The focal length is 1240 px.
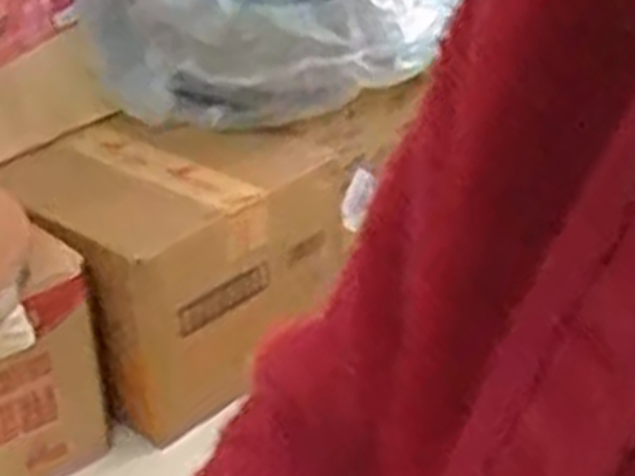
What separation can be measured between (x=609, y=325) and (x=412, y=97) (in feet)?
4.947

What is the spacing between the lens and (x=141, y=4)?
1.541 meters

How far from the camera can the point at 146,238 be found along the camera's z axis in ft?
4.256

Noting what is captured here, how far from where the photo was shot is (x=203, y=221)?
51.95 inches

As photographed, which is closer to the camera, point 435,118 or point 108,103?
point 435,118

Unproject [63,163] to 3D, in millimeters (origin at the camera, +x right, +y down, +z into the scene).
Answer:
(-299, -88, 1453)

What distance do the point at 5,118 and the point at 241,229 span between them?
12.76 inches

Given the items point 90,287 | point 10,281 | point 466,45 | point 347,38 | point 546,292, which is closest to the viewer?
point 546,292

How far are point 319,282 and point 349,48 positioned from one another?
0.907 feet

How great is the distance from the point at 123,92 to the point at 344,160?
28.7 centimetres

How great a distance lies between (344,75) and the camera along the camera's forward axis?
4.696ft

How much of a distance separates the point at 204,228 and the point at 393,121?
1.297 feet

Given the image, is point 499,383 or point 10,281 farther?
point 10,281

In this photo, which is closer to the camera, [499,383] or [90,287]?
[499,383]

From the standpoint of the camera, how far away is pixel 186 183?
142.0 cm

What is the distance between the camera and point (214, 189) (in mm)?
1389

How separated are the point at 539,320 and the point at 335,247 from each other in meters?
1.263

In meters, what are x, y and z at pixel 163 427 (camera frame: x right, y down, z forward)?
(-0.173, 0.211, 1.401)

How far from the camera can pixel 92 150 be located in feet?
4.855

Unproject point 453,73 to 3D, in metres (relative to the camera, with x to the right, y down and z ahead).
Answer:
(0.031, -0.038, 0.287)

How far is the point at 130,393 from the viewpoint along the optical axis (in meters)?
1.362

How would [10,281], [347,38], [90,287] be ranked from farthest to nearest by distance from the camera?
[347,38] → [90,287] → [10,281]

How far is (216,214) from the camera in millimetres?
1335
